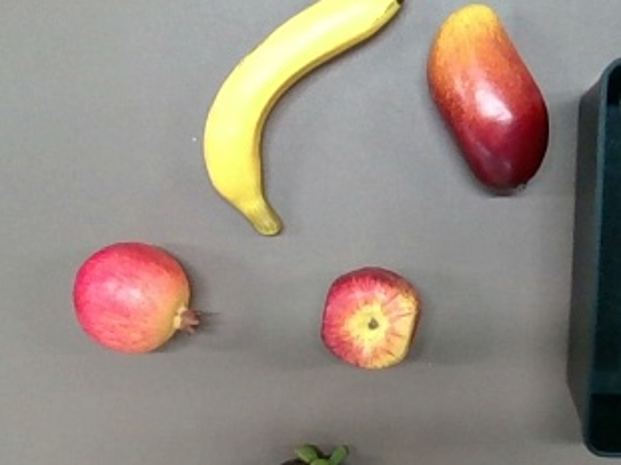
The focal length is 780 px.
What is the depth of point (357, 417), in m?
0.59
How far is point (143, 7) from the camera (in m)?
0.54
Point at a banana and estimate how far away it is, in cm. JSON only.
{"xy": [345, 19], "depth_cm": 50.7}
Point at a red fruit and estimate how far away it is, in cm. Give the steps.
Pixel: (131, 291)
Edge pixels: (80, 323), (183, 272)
Size in pixels = sqrt((183 - 80)**2 + (323 - 272)**2) = 115 px
True size ~ 7.5 cm
Depth = focal length * true size / size in pixels = 780 * 7.5 / 115 = 50.9 cm
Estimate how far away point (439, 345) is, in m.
0.58
